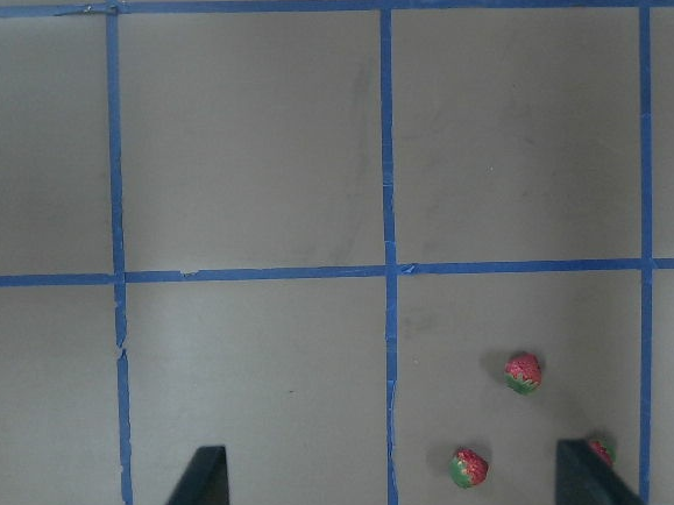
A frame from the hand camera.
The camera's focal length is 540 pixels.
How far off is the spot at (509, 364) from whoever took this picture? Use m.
0.484 metres.
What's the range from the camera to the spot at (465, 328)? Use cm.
I'd say 49.4 centimetres.
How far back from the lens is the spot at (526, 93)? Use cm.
It's about 48.6 centimetres away.
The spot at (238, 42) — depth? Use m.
Close to 0.482 metres.
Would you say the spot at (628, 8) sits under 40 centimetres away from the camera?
no
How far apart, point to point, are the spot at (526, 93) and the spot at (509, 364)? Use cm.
24.5 centimetres
